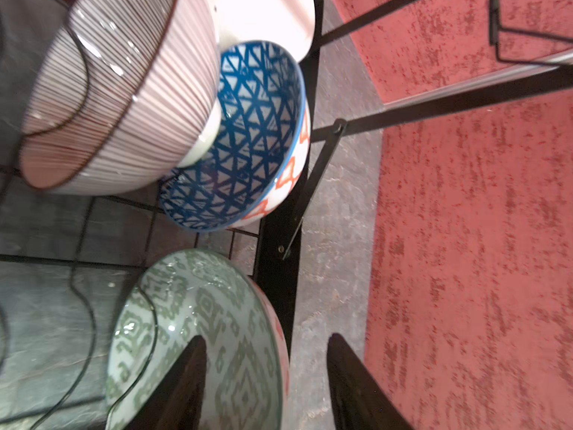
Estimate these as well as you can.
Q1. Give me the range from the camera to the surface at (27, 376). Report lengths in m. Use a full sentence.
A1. Seen from the camera, the surface at (27, 376) lies at a depth of 0.124m.

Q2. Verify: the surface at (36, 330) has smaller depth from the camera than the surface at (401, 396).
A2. Yep.

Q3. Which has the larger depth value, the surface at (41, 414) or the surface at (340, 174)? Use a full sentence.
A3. Between the surface at (41, 414) and the surface at (340, 174), the more distant from the lens is the surface at (340, 174).

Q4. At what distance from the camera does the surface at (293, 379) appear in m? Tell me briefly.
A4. The surface at (293, 379) is at a depth of 0.320m.

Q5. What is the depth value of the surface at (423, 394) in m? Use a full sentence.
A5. The camera sees the surface at (423, 394) at a depth of 0.487m.

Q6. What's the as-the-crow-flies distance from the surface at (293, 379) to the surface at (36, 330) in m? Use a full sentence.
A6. The estimated distance from the surface at (36, 330) to the surface at (293, 379) is 0.275m.

